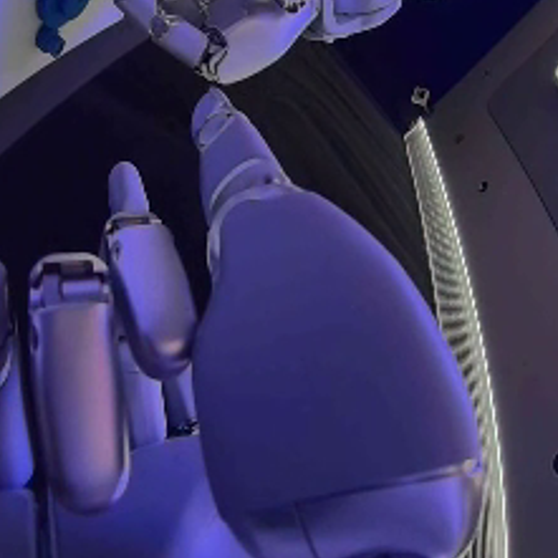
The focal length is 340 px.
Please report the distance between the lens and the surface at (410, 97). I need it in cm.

302.0 cm

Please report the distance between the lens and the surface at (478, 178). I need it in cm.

243.7 cm

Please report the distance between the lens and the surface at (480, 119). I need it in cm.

262.0 cm

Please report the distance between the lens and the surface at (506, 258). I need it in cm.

203.4 cm

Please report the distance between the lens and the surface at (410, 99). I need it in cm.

303.7 cm

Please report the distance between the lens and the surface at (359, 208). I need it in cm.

177.0 cm

